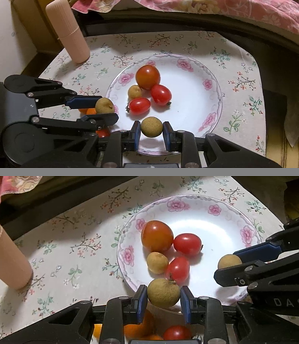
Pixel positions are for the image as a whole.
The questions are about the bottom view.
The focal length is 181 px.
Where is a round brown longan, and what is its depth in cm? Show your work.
Location: (163, 293)
Edges: (160, 307), (166, 278)
Span in pixels = sqrt((166 - 160)^2 + (307 - 278)^2) = 30 px
Real span: about 2.5 cm
Depth = focal length * real span / span in pixels = 181 * 2.5 / 30 = 15.1 cm
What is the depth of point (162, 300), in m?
0.145
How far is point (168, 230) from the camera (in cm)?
22.2
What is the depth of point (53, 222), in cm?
28.8
